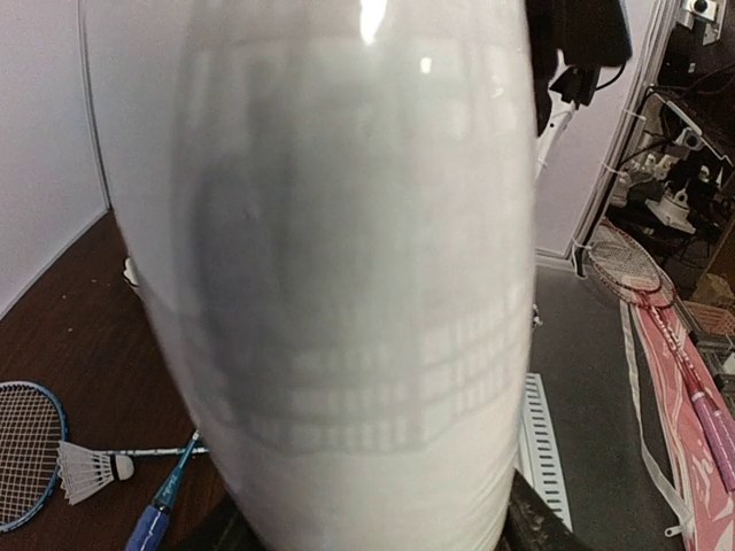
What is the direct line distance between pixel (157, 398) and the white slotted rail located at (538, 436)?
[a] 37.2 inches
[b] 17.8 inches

b

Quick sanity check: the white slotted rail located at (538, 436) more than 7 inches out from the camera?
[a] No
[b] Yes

b

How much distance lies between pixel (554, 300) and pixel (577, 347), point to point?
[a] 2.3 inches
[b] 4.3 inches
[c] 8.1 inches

b

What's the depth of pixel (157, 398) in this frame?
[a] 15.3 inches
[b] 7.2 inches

a

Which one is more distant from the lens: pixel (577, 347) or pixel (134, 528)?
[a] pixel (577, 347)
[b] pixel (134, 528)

a

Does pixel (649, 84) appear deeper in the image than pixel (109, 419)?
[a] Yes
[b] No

a

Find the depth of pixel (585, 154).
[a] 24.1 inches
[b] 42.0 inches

a

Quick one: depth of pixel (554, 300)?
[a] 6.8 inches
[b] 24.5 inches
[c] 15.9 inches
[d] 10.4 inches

b

